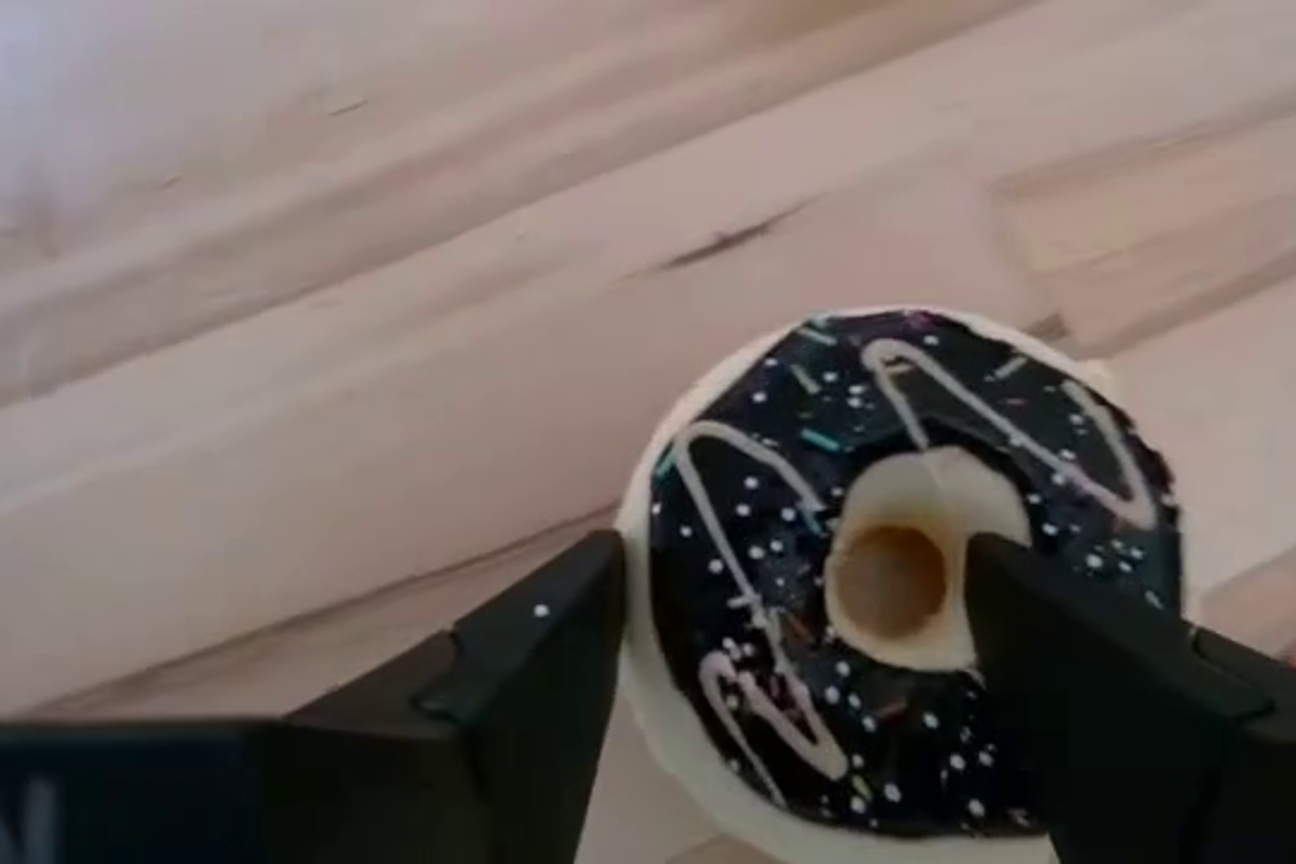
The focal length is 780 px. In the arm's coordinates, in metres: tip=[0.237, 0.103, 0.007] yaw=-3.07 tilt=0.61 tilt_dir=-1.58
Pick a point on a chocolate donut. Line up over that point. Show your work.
Chocolate donut: at (781, 627)
Where the gripper would land: (800, 575)
Gap right in the picture ≈ -0.005 m
Gap up in the picture ≈ -0.008 m
Picture right, in the arm's axes = (cos(yaw), sin(yaw)) = (cos(-3.07), sin(-3.07)) = (-0.997, -0.072)
Picture up, in the arm's axes = (-sin(yaw), cos(yaw)) = (0.072, -0.997)
Move = gap right × picture right + gap up × picture up = -0.005 × (-0.997, -0.072) + (-0.008) × (0.072, -0.997) = (0.004, 0.008) m
Target = tip + move = (0.237, 0.103) + (0.004, 0.008) = (0.241, 0.111) m
Length of the move = √(0.004² + 0.008²) = 0.009 m
Already lined up (within 0.02 m)? 0.009 < 0.02, so yes
